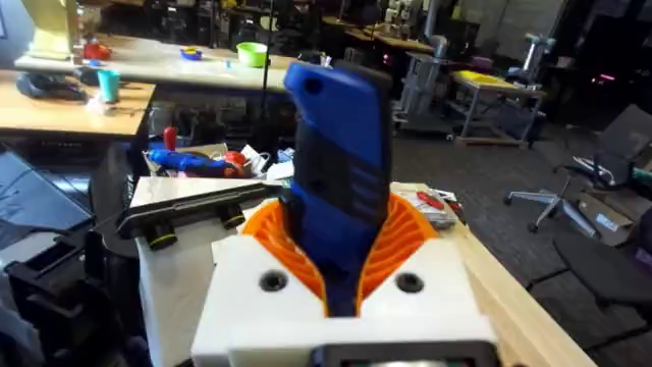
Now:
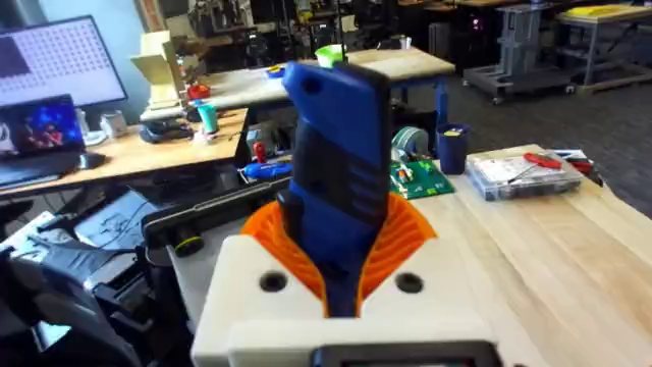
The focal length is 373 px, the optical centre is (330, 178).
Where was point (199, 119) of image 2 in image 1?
[95, 84]
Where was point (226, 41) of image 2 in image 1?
[136, 2]
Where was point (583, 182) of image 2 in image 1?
[456, 224]
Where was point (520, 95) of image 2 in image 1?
[410, 132]
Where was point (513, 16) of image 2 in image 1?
[419, 63]
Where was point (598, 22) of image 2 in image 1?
[480, 88]
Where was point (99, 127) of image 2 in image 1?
out of view
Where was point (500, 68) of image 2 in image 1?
[399, 105]
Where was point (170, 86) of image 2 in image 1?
[62, 36]
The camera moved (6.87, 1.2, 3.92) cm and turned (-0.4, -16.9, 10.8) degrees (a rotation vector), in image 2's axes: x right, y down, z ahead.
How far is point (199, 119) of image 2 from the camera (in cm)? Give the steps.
Same point in image 1: (95, 84)
Lens distortion: small
Without the rotation = (95, 84) rotated by (0.4, 16.9, -10.8) degrees = (216, 124)
Shift in x = 216 − 199 = 17 px
Pixels from centre = 216 − 330 = -114 px
Depth = (focal length × move right − pixels from centre × move ahead) / shift = (373 × 6.87 − (-114) × 3.92) / 17 = (2562.51 − (-446.88)) / 17 = 3009.39 / 17 = 177.0 cm
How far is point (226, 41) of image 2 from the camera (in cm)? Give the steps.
Same point in image 1: (136, 2)
Lens distortion: small
Without the rotation = (136, 2) rotated by (0.4, 16.9, -10.8) degrees = (234, 44)
Shift in x = 234 − 226 = 8 px, too small to triangulate
Estimated depth ≈ 341.2 cm
